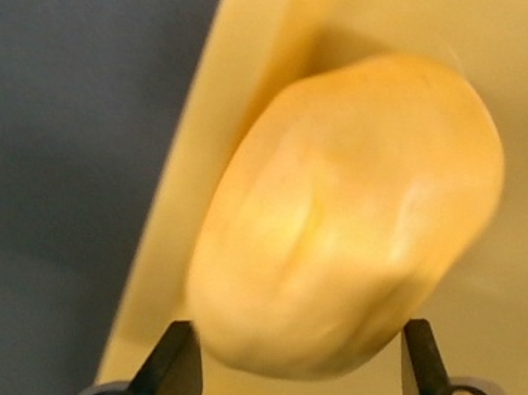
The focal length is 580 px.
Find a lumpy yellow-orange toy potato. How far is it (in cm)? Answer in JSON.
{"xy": [348, 215], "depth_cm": 12.1}
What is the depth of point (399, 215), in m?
0.122
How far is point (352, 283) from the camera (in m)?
0.125
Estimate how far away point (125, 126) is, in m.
0.174
